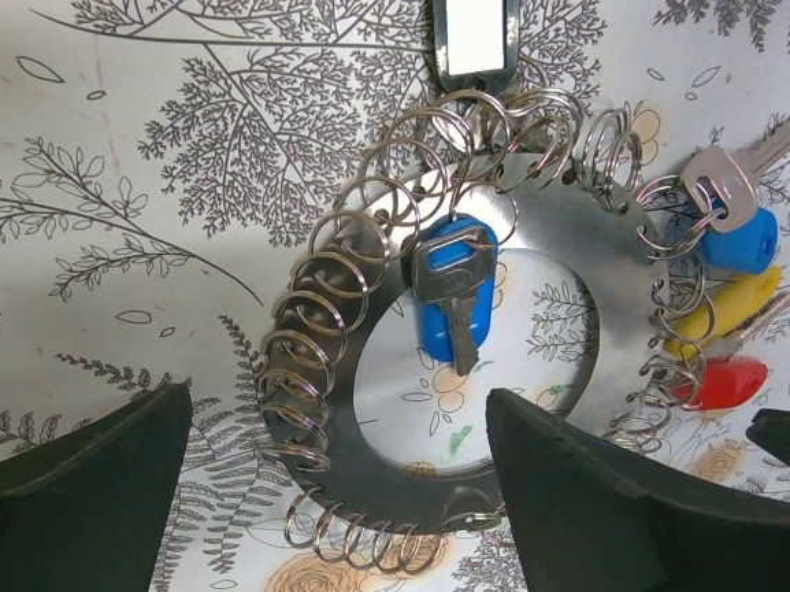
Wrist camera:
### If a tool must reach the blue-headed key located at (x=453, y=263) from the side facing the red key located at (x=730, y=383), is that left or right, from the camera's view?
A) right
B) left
A

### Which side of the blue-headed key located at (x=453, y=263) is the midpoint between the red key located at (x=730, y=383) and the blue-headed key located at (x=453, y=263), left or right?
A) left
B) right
B

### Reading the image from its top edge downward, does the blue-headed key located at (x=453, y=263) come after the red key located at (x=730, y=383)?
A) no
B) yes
A

